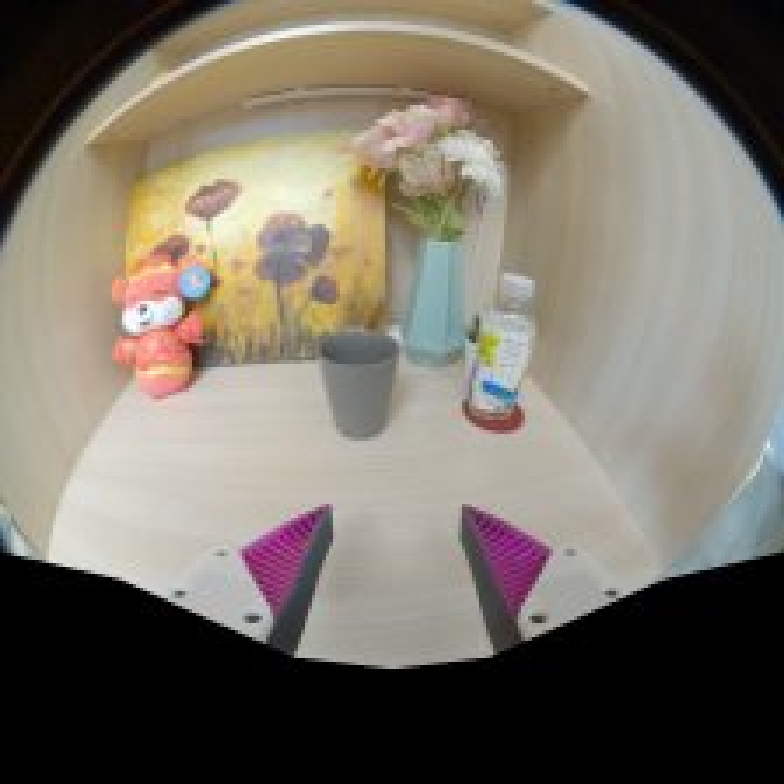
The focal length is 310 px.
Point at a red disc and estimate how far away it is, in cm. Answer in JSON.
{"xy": [495, 425], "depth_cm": 37.5}
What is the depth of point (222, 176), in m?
0.35
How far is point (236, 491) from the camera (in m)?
0.27
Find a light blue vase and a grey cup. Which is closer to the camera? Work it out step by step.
Light blue vase: pixel (435, 327), depth ≈ 43.4 cm
Grey cup: pixel (372, 376), depth ≈ 28.9 cm
Comparison: 28.9 < 43.4
Closer to the camera: grey cup
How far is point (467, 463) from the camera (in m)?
0.33
